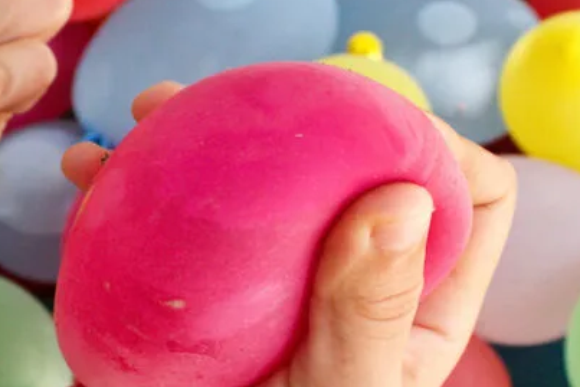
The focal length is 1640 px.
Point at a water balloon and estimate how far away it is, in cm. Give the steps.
Position in the image: (232, 228)
Endpoints: (71, 360), (400, 95)
Span in the image = √((400 - 71)² + (360 - 95)²) = 422 px
Physical span ≈ 8.6 cm
Distance = focal length × physical span / span in the image = 1640 × 8.6 / 422 = 33.4 cm
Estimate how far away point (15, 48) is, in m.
0.418
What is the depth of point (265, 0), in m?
0.481
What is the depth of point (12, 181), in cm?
48.3
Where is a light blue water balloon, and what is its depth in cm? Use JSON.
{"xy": [205, 26], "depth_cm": 47.7}
